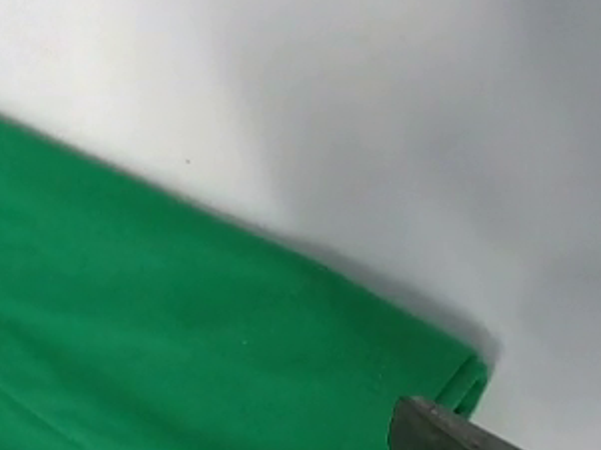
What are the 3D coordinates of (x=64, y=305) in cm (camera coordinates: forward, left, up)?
(27.9, 8.6, -2.8)

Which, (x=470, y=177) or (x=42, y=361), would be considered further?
(x=42, y=361)

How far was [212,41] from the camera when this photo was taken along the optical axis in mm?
246

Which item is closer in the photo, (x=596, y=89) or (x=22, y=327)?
(x=596, y=89)

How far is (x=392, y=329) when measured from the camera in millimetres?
217

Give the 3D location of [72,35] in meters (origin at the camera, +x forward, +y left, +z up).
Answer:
(0.272, 0.079, 0.065)

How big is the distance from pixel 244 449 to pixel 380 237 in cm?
7.9

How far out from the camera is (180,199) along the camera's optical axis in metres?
0.260

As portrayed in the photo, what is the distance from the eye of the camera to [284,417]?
0.238 m

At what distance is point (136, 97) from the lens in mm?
263

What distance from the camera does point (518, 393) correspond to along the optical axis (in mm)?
218

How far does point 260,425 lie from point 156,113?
10.5 centimetres

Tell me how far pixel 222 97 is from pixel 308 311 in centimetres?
7.1

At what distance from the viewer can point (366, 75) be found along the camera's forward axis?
0.737 feet

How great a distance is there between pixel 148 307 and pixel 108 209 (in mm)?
36

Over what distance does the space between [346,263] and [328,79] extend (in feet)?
0.169

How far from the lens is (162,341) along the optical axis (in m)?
0.259

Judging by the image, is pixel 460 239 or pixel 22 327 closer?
pixel 460 239

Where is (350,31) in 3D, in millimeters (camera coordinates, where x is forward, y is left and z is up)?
(224, -12, 52)

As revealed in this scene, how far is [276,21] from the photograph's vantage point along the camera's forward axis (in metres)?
0.235
